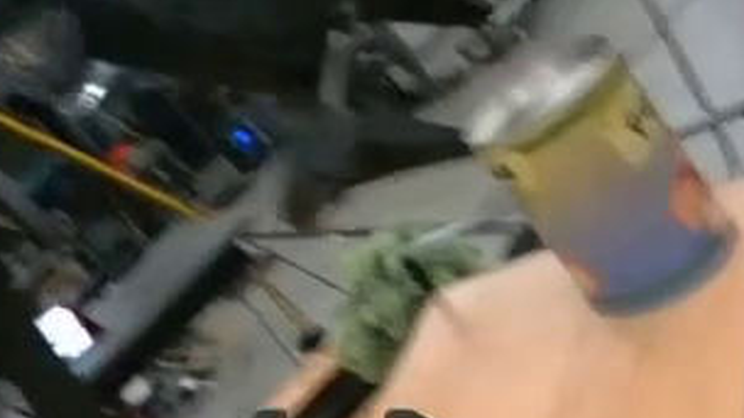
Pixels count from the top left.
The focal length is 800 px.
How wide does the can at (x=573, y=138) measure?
6.2 cm
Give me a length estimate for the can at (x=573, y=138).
11.7 cm
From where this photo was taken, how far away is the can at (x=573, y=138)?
29.1 cm
